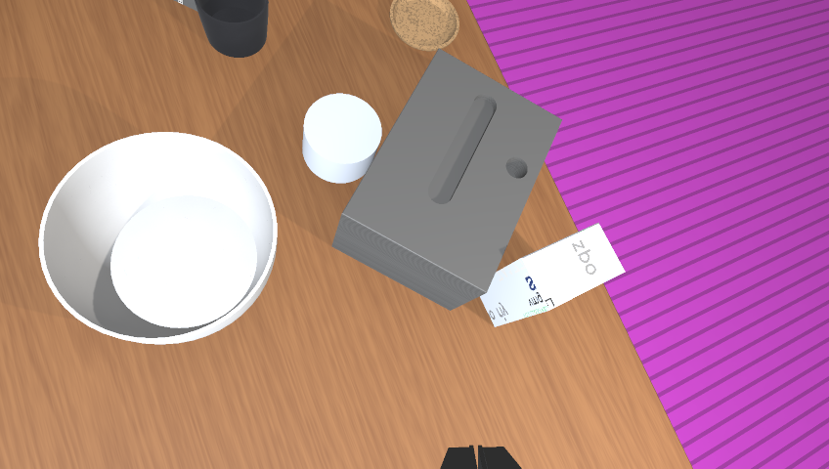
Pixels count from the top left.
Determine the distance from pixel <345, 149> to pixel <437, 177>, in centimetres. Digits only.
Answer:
7.5
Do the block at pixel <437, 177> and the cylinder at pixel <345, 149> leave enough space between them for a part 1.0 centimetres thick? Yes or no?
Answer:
no
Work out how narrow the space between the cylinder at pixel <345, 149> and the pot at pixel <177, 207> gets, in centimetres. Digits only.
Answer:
5.2
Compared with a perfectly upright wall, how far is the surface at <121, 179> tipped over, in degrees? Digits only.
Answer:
10
